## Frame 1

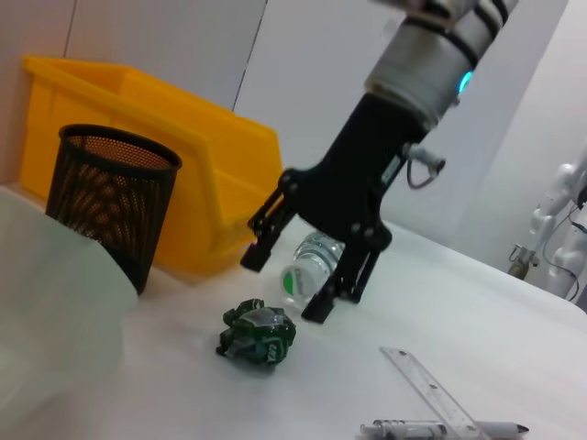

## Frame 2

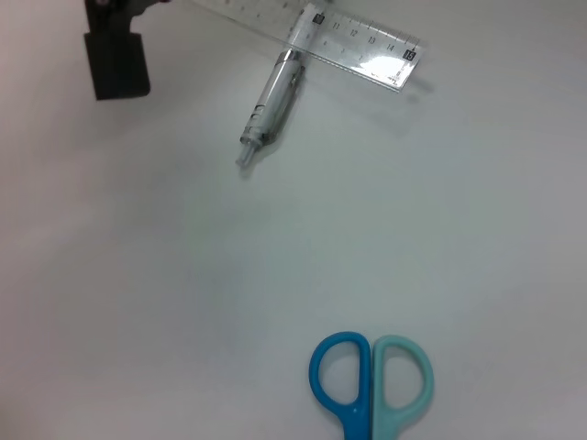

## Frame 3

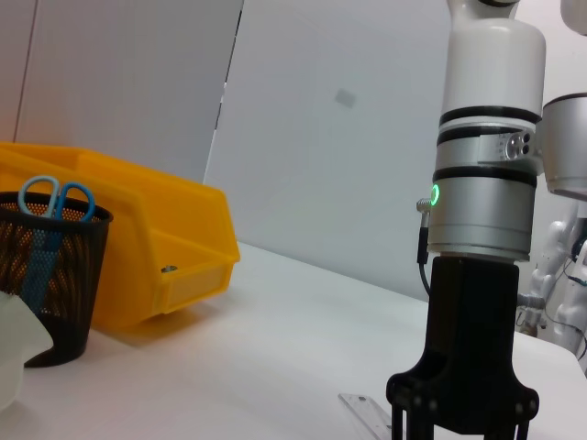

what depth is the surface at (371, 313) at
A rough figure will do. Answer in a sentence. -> It's roughly 70 centimetres from the lens.
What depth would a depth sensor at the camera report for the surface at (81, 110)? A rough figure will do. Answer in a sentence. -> Its depth is about 61 centimetres.
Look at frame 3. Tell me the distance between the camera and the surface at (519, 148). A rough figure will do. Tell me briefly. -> Somewhere near 32 centimetres.
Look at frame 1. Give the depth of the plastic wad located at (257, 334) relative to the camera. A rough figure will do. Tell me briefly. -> About 37 centimetres.
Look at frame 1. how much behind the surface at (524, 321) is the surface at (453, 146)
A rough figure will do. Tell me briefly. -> By about 17 centimetres.
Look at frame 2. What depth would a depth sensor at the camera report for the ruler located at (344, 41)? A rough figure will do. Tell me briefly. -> Roughly 28 centimetres.
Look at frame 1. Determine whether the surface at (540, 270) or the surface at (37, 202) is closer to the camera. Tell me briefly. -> Going with the surface at (37, 202).
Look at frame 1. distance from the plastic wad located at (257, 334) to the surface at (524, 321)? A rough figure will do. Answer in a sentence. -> I get 41 centimetres.
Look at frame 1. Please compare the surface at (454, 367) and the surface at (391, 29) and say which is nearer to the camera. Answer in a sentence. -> The closer one is the surface at (454, 367).
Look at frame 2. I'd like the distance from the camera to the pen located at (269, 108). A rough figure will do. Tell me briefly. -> 27 centimetres from the camera.
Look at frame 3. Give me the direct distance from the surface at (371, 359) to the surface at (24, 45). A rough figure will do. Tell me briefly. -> Roughly 44 centimetres.
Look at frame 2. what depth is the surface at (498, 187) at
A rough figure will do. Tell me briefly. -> Looks like 26 centimetres.
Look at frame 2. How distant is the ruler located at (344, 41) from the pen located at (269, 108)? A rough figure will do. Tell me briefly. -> Close to 5 centimetres.
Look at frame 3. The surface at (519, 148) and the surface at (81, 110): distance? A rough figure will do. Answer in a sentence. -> I'd say 47 centimetres.
